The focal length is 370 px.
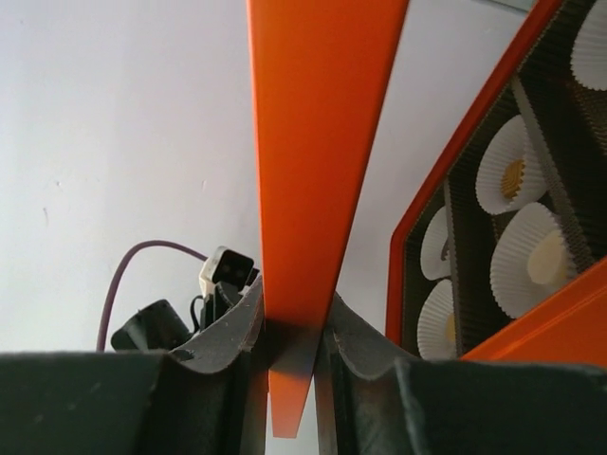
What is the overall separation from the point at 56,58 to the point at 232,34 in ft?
0.763

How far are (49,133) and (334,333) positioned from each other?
0.565 meters

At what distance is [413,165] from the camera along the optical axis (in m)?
0.484

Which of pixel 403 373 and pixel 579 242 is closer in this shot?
pixel 403 373

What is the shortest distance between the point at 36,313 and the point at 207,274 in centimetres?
36.7

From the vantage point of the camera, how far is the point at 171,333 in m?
0.397

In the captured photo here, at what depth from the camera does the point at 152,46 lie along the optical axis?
1.521 feet

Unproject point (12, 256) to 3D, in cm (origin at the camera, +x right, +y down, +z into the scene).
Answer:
(-43.7, 3.9, 55.2)

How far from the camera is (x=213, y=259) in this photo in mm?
414

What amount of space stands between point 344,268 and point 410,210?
155 mm

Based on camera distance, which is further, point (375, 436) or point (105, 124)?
point (105, 124)

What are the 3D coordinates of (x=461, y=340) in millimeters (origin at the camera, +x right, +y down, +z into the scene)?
(103, 72, 241)

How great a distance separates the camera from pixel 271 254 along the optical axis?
0.250 ft

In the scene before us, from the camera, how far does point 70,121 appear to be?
494 millimetres

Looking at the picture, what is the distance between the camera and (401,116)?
469 millimetres

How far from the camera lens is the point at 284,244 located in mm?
74

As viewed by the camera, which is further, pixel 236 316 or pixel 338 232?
pixel 236 316
